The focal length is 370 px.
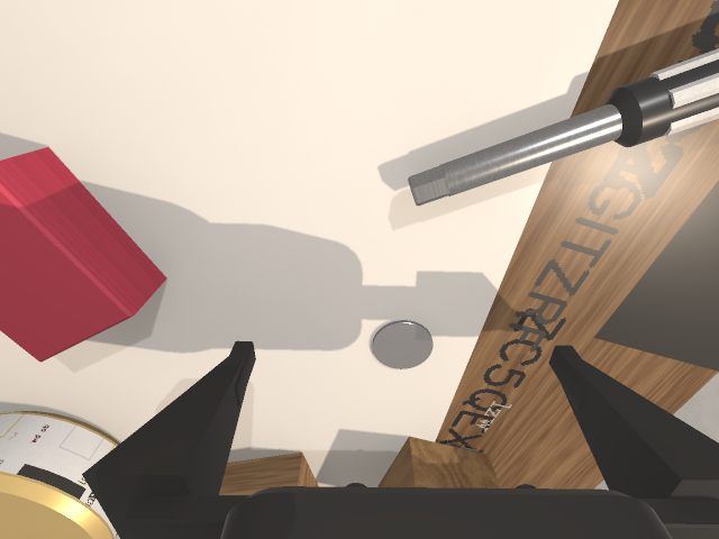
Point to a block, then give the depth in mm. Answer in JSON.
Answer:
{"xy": [63, 259], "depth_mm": 105}

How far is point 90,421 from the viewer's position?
17.6cm

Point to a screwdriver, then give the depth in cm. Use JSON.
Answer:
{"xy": [618, 121], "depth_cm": 9.7}

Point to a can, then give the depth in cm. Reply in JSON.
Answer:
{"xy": [49, 477], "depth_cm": 15.1}

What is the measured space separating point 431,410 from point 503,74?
0.446ft

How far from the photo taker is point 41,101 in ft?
0.353

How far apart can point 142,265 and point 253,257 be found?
0.121 ft

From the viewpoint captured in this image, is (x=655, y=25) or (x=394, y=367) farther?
(x=394, y=367)

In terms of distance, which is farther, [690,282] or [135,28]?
[690,282]

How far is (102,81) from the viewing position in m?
0.105

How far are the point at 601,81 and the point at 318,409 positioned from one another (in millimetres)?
160

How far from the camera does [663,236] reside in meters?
0.130

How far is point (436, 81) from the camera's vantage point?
0.343ft

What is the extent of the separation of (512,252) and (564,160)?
3.3cm

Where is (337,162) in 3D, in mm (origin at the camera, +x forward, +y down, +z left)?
(116, -33, 7)

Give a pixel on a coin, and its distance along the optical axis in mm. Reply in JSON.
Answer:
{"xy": [402, 344], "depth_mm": 149}

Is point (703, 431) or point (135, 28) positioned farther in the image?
point (703, 431)

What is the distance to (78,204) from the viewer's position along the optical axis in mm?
114

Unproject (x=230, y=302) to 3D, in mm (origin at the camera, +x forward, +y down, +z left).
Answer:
(142, 13, 49)

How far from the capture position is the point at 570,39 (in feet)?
0.326

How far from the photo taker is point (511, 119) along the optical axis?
10.9 cm
